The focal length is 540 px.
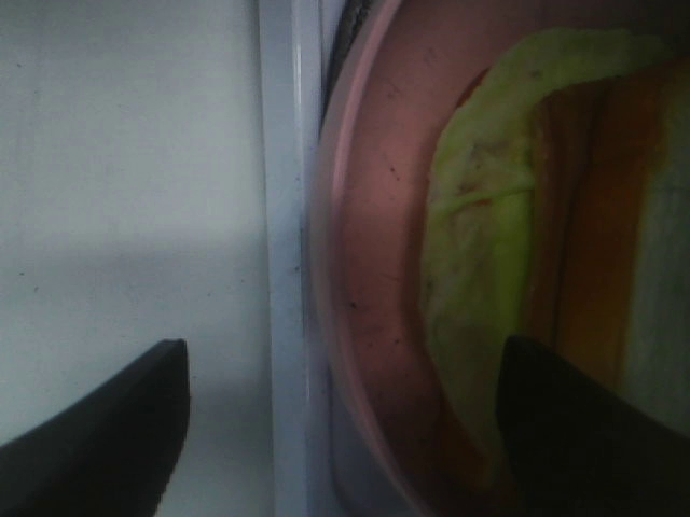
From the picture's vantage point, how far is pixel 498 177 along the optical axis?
0.160 m

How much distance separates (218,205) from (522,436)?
128 mm

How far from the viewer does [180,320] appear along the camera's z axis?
191 millimetres

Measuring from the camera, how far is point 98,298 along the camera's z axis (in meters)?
0.178

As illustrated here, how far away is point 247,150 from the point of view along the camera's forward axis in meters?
0.197

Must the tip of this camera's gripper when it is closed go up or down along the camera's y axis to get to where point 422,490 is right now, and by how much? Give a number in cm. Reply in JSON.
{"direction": "down", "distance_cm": 3.8}

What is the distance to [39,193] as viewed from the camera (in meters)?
0.167

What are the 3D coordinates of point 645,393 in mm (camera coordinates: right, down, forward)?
(84, 44, 153)

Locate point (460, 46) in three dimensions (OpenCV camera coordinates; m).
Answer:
(0.035, -0.058, 0.163)

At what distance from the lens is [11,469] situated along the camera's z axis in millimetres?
69

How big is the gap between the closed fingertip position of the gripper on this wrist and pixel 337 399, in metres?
0.056

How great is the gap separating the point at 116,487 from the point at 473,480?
112 mm

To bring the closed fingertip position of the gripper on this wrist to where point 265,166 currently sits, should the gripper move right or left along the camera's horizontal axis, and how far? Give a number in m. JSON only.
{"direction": "left", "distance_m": 0.027}

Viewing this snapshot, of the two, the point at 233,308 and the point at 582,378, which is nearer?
the point at 582,378

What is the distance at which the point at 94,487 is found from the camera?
0.249ft

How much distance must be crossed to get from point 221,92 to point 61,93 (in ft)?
0.164

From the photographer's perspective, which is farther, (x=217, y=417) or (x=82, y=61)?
(x=217, y=417)

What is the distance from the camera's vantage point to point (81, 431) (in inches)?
3.13

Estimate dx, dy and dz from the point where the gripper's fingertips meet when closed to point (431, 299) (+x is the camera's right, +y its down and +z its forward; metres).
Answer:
(0.025, -0.013, 0.036)

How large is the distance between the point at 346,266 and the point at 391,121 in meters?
0.043

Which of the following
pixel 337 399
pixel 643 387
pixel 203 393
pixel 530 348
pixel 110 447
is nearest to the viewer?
pixel 110 447

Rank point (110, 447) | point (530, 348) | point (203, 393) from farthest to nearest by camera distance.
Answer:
point (203, 393), point (530, 348), point (110, 447)

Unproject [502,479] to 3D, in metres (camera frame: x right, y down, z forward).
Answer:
(0.047, 0.073, 0.163)

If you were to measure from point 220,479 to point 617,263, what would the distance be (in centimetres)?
15.8

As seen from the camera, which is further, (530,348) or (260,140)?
(260,140)

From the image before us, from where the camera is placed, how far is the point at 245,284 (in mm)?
202

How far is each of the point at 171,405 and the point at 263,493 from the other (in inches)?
4.96
